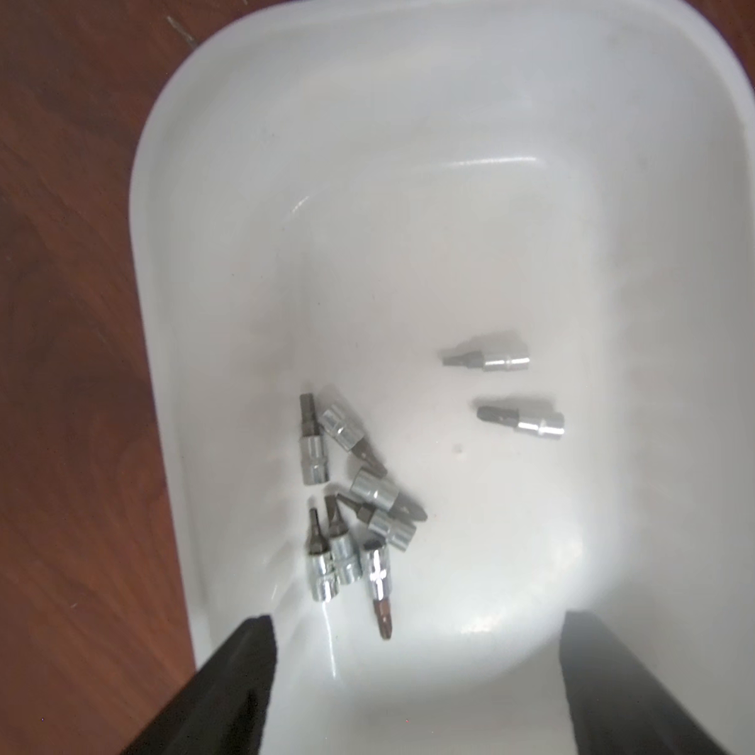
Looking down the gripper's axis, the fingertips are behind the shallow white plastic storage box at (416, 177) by 127 mm.
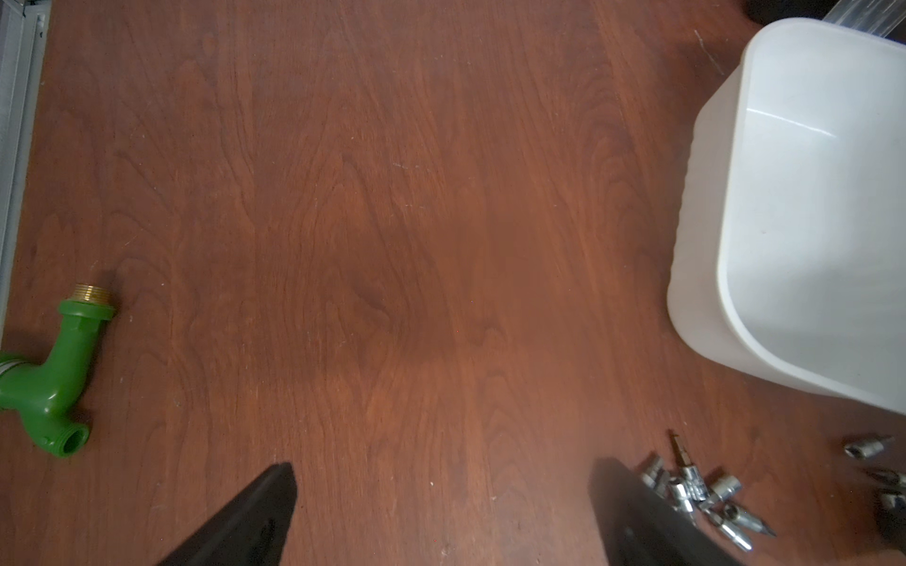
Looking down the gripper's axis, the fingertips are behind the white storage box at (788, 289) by 165 mm.
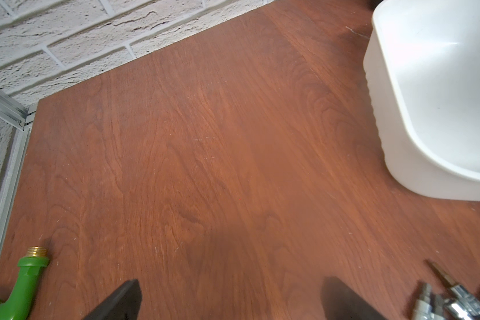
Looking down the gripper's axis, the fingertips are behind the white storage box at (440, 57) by 245 mm.
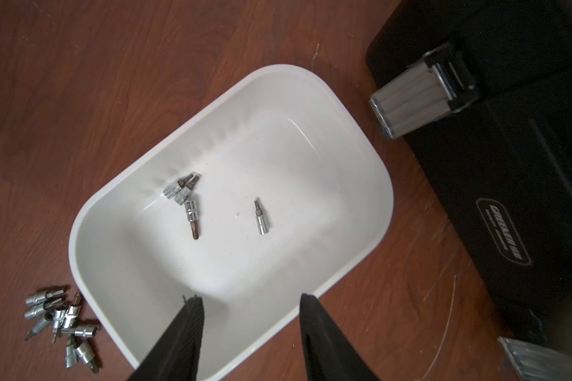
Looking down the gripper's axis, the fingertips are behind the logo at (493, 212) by 93 mm.
